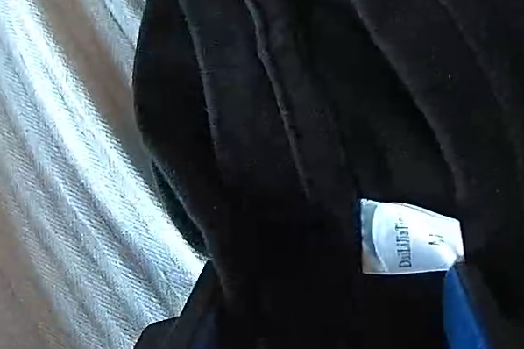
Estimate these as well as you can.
[request] Would turning the camera right swing it away from or toward the small white tag seen at 400,237?
[reply] Toward
[request] Suppose a camera move to centre the small white tag seen at 400,237 is too small. Which side of centre will the small white tag seen at 400,237 still be on, right or left?
[reply] Right
